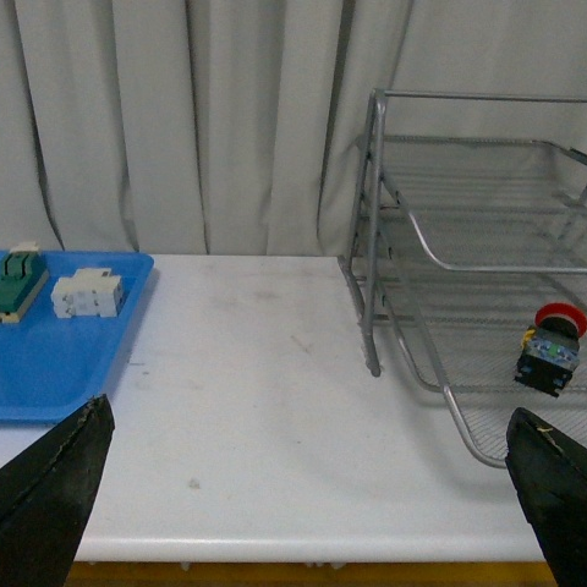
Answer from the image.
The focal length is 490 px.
The side offset from the fingertips to the button works out to 213 mm right.
For the fingertips to be even with the button, the arm must advance 219 mm.
